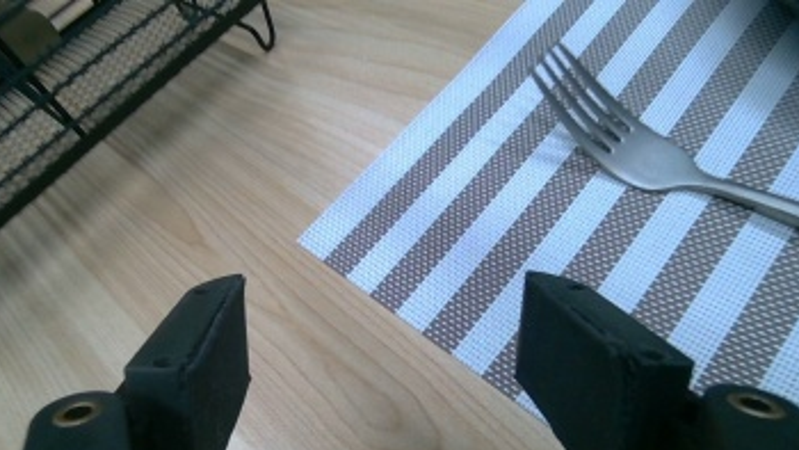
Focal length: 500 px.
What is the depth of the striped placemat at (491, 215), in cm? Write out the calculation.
True span ≈ 14.0 cm
Opposite edges: (323, 215), (756, 215)
Span in the image = 756 - 323 = 433 px
Depth = focal length * true span / span in the image = 500 * 14.0 / 433 = 16.2 cm
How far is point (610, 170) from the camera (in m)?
0.17
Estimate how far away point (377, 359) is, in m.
0.16
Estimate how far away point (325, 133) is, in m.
0.21
